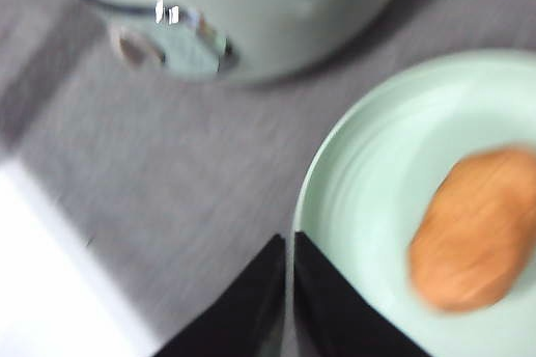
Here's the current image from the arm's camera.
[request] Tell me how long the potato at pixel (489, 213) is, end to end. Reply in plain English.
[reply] close to 8.9 centimetres
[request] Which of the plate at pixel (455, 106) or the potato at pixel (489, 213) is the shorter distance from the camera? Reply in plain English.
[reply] The potato, by the look of it.
